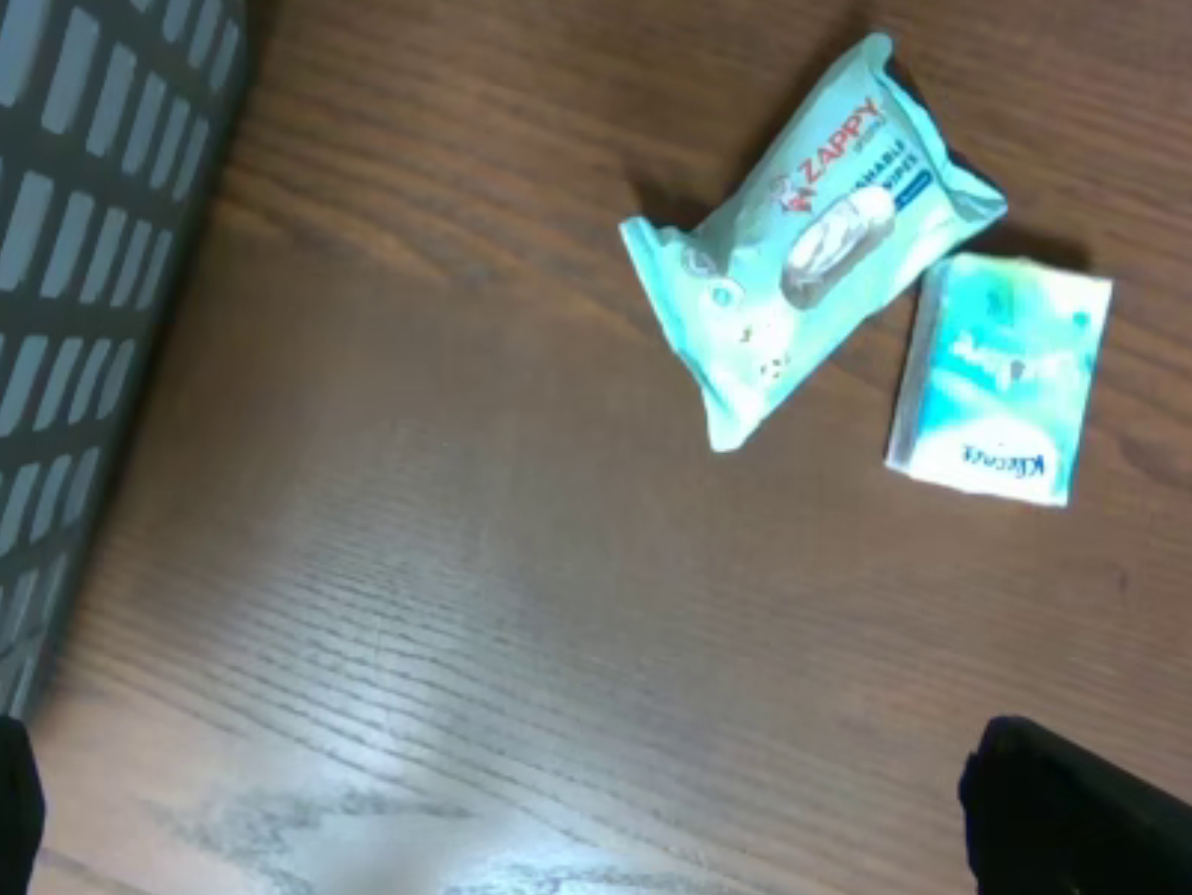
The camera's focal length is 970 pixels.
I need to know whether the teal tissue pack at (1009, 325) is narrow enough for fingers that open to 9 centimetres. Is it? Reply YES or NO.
YES.

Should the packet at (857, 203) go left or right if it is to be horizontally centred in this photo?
Left.

